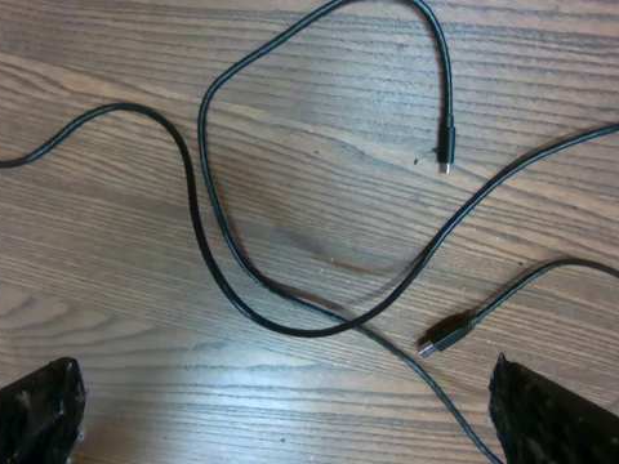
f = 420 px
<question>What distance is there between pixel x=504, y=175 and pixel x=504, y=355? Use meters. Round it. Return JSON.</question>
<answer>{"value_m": 0.13}</answer>
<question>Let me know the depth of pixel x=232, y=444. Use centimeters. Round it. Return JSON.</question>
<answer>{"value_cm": 32}</answer>
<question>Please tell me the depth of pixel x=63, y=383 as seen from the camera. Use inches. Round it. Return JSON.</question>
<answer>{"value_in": 3}</answer>
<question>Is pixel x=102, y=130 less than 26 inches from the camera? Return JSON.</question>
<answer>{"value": true}</answer>
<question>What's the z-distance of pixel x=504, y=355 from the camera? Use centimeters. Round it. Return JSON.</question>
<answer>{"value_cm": 31}</answer>
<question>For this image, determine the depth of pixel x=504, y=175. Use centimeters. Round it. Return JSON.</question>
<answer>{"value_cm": 28}</answer>
